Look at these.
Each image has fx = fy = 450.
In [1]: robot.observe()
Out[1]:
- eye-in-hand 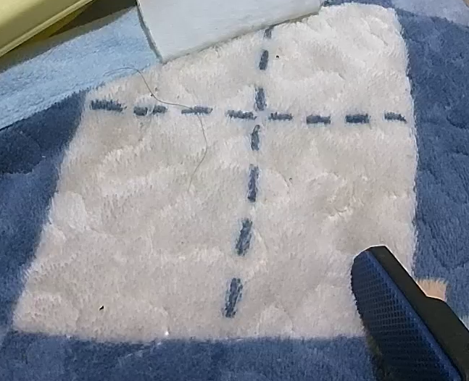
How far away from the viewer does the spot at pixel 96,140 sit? 4.6 inches, roughly.
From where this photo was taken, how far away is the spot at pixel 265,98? 5.2 inches.
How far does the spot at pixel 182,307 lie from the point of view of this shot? 4.1 inches from the camera.
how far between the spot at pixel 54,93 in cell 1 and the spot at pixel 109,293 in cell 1 Roughly 2.4 inches.
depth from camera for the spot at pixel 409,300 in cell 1 Somewhere near 3.6 inches.
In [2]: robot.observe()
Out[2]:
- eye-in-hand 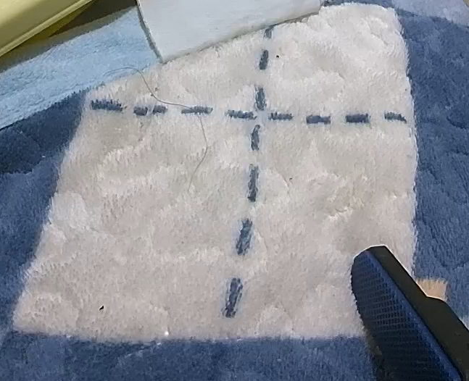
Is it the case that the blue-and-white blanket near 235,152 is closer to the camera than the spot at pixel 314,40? Yes.
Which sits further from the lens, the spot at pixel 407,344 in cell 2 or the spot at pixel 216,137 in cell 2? the spot at pixel 216,137 in cell 2
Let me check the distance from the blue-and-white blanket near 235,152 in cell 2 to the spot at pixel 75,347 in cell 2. Around 2.6 inches.
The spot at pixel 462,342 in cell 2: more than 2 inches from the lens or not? Yes.
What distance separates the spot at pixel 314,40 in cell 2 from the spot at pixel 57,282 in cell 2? Roughly 4.5 inches.
